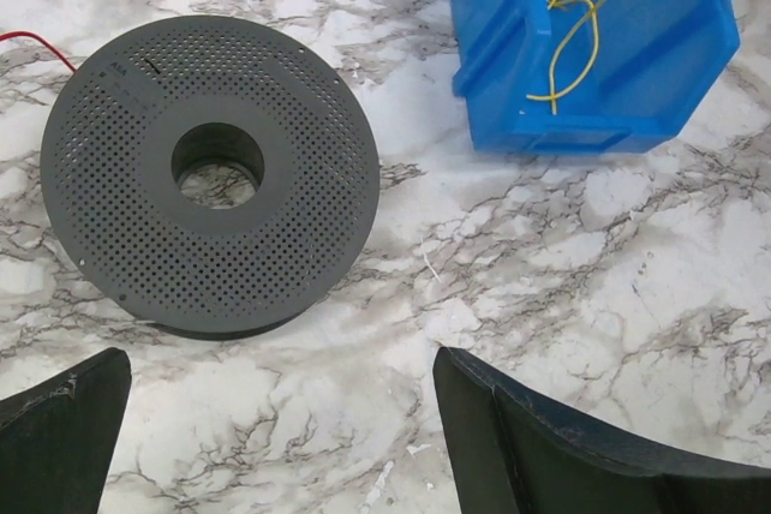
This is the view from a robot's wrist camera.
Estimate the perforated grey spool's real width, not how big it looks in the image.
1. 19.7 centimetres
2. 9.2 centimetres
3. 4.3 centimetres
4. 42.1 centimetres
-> 1
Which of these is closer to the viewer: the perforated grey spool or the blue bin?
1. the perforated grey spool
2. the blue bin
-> 1
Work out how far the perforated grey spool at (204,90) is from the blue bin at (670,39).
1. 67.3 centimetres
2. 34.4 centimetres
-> 2
